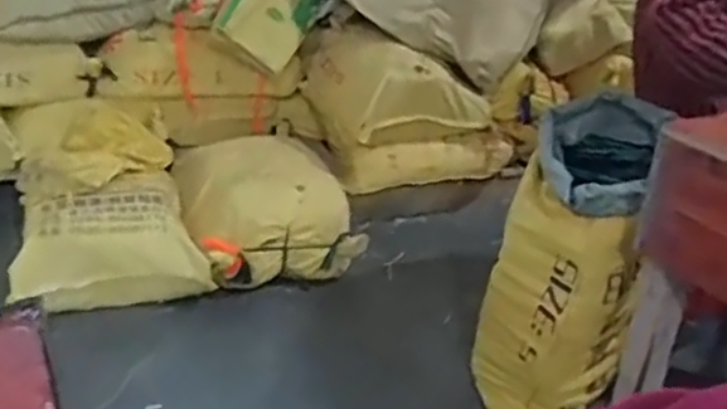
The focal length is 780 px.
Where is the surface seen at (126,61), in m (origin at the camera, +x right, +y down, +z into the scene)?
(-0.682, -0.413, 2.259)

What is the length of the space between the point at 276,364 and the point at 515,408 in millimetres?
525

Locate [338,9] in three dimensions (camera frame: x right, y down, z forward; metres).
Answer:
(-0.073, -0.568, 2.283)

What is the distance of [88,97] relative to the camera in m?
2.284

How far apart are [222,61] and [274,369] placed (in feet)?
3.652

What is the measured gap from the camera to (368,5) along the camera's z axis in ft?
7.386

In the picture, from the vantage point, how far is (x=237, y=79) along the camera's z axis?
2502mm

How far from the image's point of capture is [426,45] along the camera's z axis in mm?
2231

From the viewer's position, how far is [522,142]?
2.515 metres

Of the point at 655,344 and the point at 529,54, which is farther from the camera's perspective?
the point at 529,54

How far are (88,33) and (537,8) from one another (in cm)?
128.7

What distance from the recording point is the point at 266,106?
8.205 ft

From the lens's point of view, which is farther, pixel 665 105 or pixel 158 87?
pixel 158 87

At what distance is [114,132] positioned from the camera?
230.2 cm

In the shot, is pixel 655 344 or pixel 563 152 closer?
pixel 655 344

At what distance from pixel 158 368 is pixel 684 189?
1.096m

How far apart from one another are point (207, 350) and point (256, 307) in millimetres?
227

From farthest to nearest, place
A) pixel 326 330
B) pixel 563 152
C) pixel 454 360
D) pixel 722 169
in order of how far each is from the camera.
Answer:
pixel 326 330 → pixel 454 360 → pixel 563 152 → pixel 722 169

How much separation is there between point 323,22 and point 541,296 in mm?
1223

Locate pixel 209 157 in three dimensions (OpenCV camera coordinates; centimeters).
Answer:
(-40.0, -12.1, 203.5)

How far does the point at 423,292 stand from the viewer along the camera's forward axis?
2143 mm

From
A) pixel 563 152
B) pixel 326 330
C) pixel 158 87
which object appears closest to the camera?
pixel 563 152

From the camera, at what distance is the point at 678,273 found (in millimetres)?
1212
